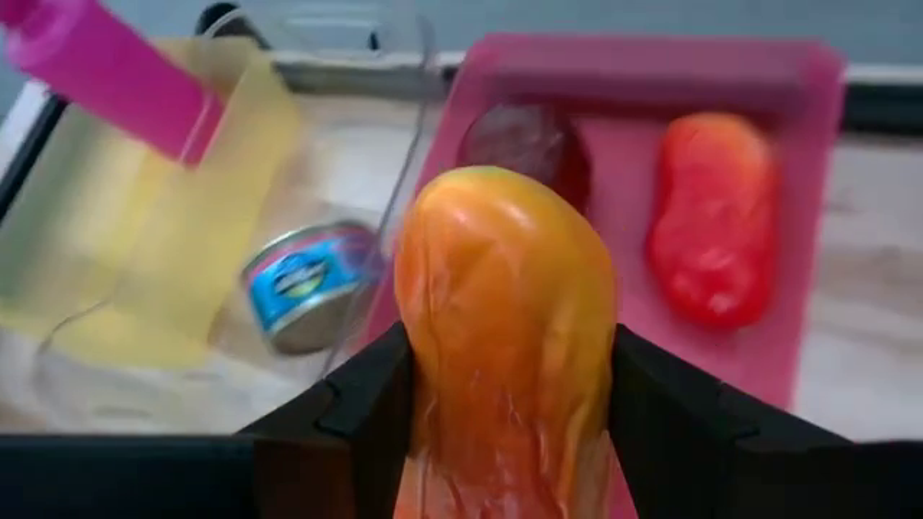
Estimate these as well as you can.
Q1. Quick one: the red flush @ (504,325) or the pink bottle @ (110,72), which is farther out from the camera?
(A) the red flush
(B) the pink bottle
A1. B

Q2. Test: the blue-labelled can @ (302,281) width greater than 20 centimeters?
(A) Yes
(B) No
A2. B

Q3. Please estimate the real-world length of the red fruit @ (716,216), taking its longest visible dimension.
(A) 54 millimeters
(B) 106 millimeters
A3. B

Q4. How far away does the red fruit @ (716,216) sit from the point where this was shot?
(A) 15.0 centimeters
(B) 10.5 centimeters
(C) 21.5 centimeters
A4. C

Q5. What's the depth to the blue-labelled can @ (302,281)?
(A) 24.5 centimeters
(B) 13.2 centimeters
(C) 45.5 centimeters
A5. A

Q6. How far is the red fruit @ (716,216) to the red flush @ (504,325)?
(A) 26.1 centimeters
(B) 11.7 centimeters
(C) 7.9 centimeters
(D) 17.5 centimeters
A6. D

